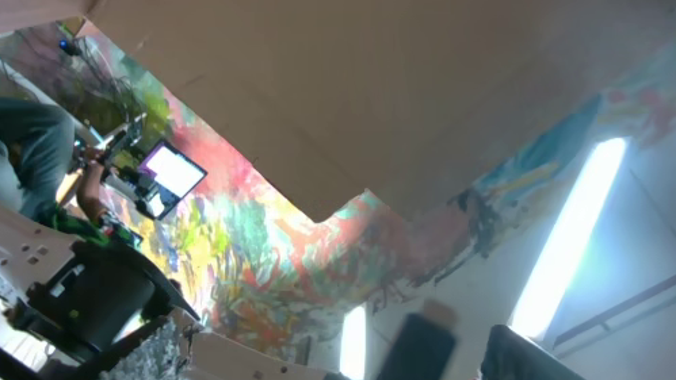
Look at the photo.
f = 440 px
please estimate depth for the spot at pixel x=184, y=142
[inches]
100.9
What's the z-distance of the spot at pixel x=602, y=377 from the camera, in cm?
216.4
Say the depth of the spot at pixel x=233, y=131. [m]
0.933
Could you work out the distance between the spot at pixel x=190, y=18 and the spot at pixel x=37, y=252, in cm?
59.0
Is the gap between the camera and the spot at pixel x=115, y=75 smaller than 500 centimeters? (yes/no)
yes
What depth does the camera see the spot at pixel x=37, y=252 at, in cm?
37.9
